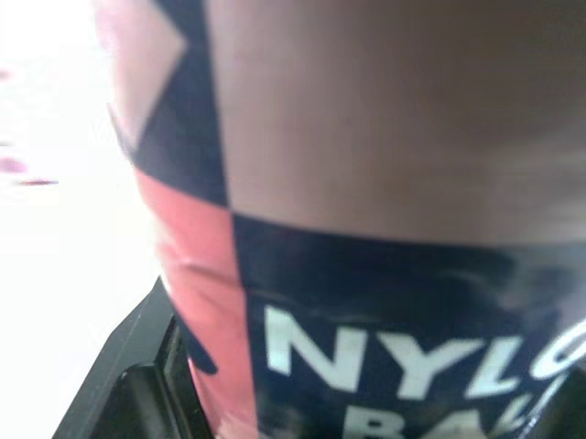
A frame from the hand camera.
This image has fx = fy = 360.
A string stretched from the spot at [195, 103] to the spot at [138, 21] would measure 0.6 in.
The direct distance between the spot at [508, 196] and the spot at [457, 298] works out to 0.8 in.
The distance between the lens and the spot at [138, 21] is 2.2 in.
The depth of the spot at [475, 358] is 2.7 in.
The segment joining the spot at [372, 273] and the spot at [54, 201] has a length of 13.3 in.
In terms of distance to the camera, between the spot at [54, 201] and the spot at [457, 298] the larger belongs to the spot at [54, 201].
